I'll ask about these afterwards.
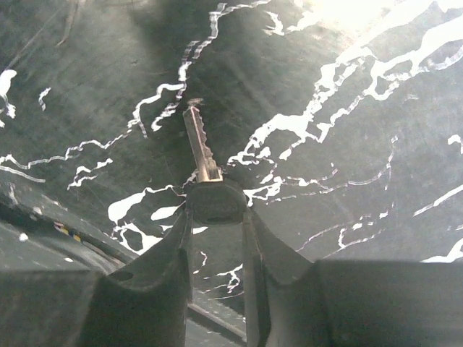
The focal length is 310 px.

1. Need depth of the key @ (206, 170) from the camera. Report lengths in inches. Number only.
5.0
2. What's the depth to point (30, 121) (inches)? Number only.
4.5
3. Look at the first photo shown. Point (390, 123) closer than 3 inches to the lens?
no
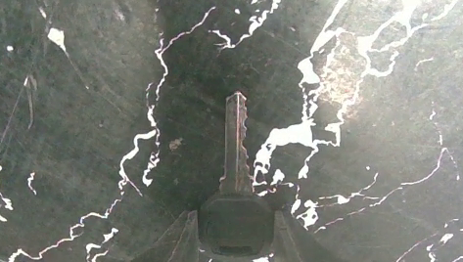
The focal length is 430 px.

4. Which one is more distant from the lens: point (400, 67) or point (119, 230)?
point (119, 230)
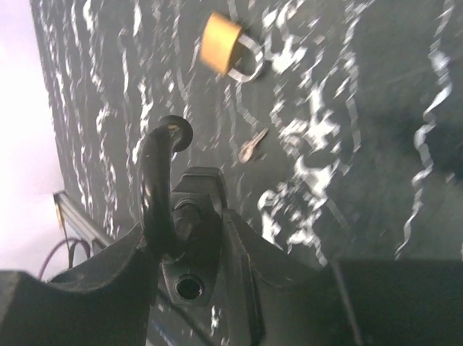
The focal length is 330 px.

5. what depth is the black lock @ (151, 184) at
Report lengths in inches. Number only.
4.0
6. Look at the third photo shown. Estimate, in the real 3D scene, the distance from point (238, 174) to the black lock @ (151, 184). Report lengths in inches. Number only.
7.3
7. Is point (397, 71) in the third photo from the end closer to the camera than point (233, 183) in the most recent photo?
yes
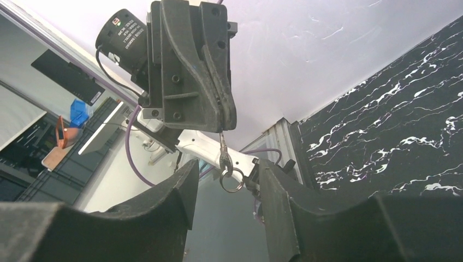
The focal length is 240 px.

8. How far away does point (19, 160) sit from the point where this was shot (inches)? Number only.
85.4
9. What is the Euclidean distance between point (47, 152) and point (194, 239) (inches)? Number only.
93.3
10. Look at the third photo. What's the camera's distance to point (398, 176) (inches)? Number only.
7.6
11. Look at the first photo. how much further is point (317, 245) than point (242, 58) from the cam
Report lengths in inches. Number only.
2.6
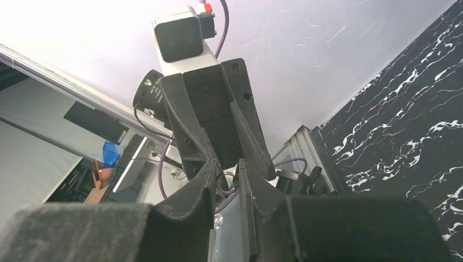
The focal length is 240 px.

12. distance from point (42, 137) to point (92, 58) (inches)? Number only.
102.6
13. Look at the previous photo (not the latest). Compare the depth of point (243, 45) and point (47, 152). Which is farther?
point (47, 152)
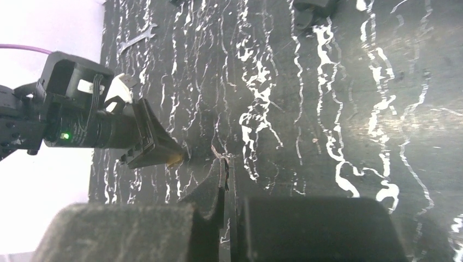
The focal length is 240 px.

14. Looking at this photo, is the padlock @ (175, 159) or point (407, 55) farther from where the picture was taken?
padlock @ (175, 159)
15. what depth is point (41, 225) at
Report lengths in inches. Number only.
26.4
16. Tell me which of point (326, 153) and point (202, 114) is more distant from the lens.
point (202, 114)
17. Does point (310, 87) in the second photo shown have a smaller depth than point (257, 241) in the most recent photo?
no
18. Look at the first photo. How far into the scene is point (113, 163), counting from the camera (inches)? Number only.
5.1
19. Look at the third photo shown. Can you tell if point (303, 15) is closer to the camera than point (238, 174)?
yes
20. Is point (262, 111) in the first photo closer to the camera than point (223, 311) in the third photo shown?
yes
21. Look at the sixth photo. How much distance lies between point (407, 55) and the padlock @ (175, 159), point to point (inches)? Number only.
15.3
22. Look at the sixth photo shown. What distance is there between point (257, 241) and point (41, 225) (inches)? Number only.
34.5
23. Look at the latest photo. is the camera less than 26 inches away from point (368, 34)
yes
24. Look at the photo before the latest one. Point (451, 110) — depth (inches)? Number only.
16.8
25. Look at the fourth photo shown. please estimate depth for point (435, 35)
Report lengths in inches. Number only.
22.3
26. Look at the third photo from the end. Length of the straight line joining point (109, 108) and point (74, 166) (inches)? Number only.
32.2
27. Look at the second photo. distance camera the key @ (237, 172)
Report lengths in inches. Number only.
5.4
